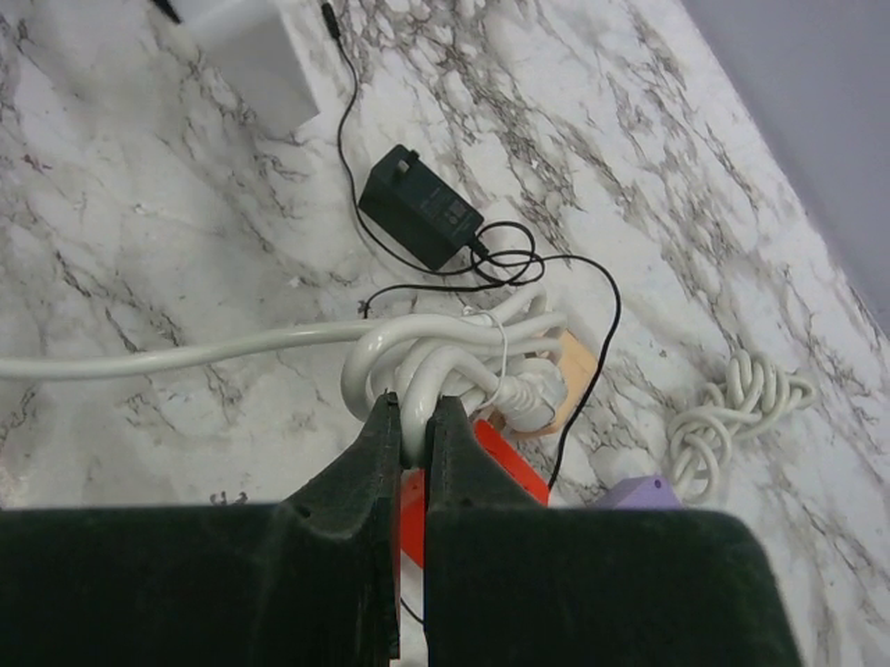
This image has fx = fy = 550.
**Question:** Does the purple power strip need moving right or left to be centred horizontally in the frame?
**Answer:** left

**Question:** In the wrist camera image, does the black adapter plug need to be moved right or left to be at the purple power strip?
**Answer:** right

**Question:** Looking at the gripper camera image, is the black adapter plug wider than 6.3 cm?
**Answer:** no

